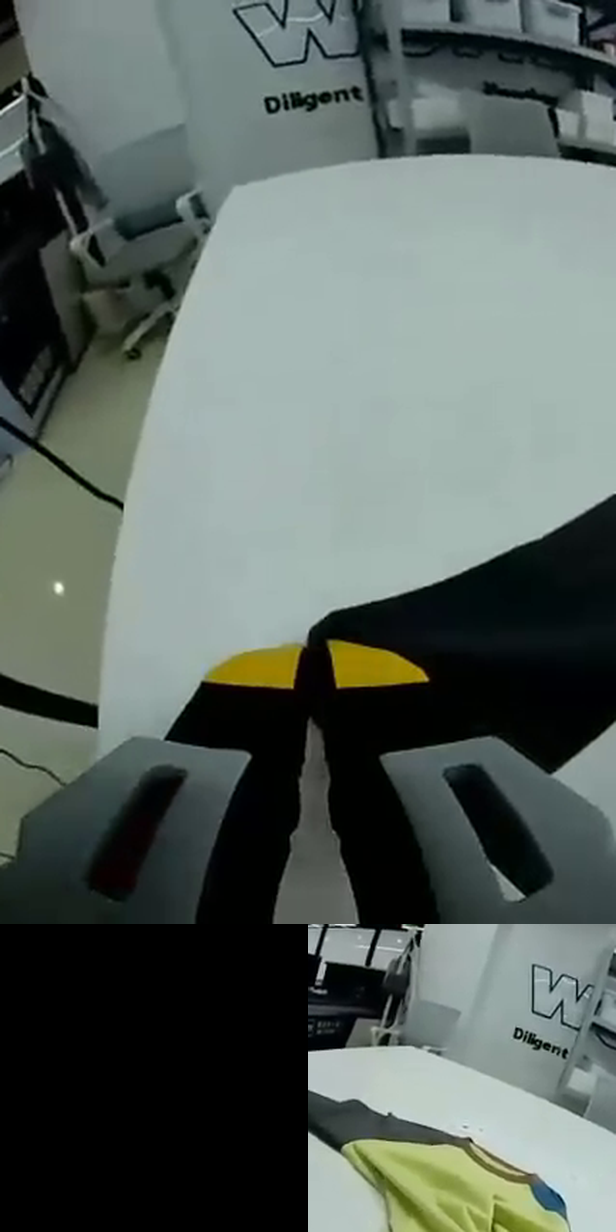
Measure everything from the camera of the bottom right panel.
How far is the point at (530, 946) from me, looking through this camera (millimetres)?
approx. 2578 millimetres
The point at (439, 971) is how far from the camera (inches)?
approx. 102 inches
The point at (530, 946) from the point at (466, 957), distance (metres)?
approx. 0.62 metres
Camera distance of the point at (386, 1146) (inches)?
approx. 15 inches
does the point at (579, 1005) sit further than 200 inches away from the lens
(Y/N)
N
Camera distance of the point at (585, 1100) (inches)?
approx. 76 inches
